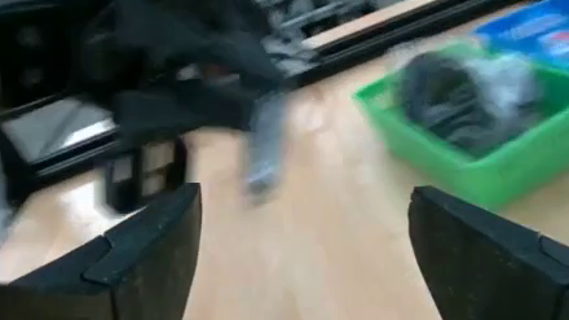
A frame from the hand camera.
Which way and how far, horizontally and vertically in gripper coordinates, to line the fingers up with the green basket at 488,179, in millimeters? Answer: Right: 129 mm, down: 64 mm.
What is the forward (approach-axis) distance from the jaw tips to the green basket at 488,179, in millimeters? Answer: 133 mm.
